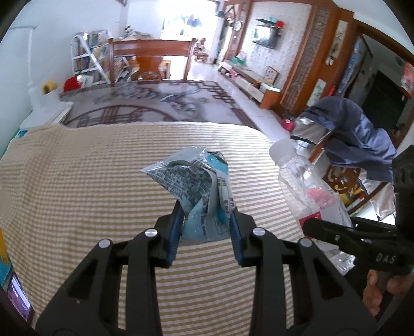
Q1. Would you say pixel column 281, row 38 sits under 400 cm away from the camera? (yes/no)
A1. Yes.

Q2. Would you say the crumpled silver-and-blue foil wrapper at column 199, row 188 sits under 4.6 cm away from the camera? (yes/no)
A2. No.

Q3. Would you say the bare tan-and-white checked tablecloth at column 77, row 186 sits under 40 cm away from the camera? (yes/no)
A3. Yes.

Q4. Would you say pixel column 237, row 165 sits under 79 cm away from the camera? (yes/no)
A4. Yes.

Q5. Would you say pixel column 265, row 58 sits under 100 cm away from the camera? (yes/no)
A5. No.

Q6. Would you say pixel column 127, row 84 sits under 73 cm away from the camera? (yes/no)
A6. Yes.

